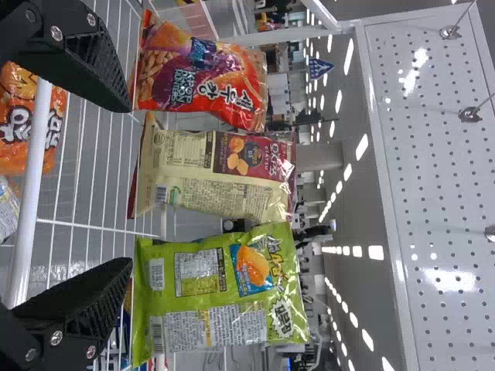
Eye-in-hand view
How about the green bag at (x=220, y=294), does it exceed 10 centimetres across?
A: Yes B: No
A
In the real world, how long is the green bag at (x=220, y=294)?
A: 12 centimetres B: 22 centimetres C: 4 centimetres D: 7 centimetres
B
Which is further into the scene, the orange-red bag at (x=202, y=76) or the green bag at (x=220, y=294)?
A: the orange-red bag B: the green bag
A
